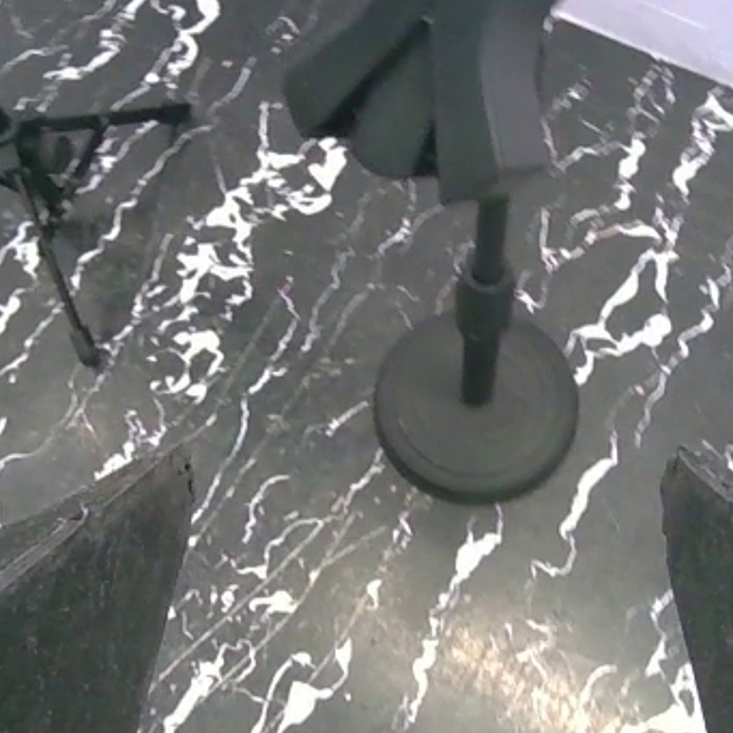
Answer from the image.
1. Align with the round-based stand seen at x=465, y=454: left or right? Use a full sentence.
To bring the tool in line with the round-based stand seen at x=465, y=454, nudge it right.
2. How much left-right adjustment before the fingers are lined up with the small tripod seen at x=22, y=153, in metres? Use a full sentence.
The sideways correction needed to align the end effector with the small tripod seen at x=22, y=153 is 0.213 metres left.
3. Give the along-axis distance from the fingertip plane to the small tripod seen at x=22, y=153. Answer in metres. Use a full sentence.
The fingertips would come level with the small tripod seen at x=22, y=153 after a forward move of 0.284 metres.
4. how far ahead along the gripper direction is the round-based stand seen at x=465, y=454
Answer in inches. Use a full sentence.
Only counting the approach direction, the round-based stand seen at x=465, y=454 is forward of the fingertip plane by 6.4 inches.
